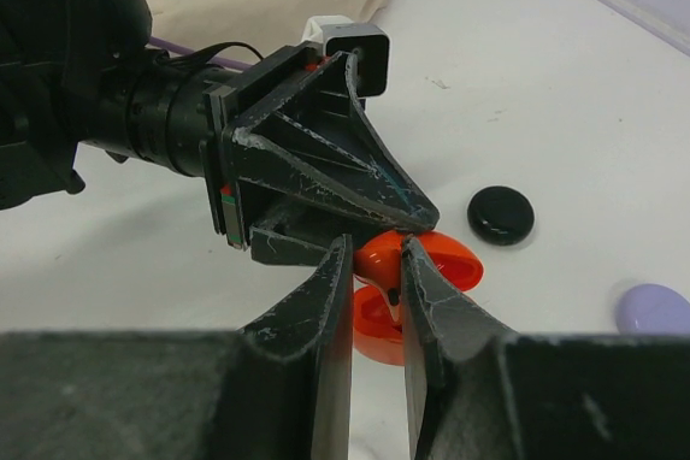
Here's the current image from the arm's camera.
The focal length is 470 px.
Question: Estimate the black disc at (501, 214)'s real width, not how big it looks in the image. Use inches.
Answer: The black disc at (501, 214): about 1.9 in.

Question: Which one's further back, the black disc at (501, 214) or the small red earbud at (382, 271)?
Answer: It would be the black disc.

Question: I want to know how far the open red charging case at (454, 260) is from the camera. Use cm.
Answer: 16.2 cm, roughly.

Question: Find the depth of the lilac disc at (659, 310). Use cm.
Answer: It's roughly 29.3 cm from the lens.

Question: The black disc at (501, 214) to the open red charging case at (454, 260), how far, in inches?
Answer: Estimated: 7.5 in.

